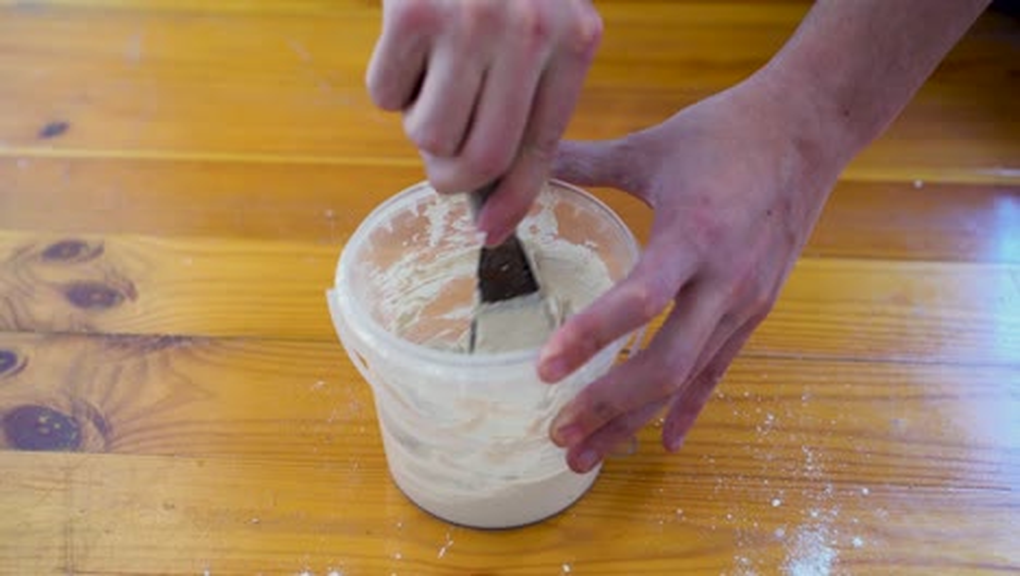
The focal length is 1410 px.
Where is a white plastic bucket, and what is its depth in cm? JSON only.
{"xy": [445, 387], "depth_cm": 57.5}
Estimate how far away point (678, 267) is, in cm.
56.7
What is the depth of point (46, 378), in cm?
68.2
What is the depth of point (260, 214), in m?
0.77
